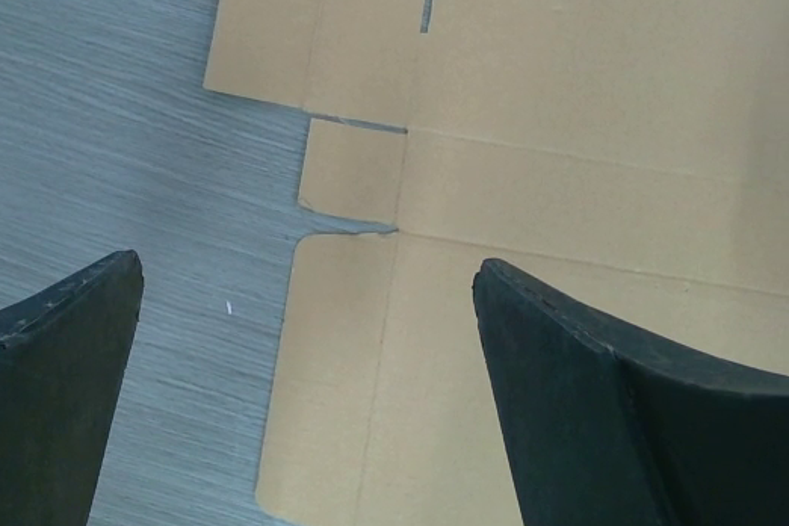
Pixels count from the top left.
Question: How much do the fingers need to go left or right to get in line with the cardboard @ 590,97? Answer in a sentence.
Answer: Taken left-right from the claw, the cardboard @ 590,97 is located 6.6 in right.

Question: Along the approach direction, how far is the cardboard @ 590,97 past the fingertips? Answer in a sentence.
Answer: The axial distance from the jaws to the cardboard @ 590,97 is 7.4 in.

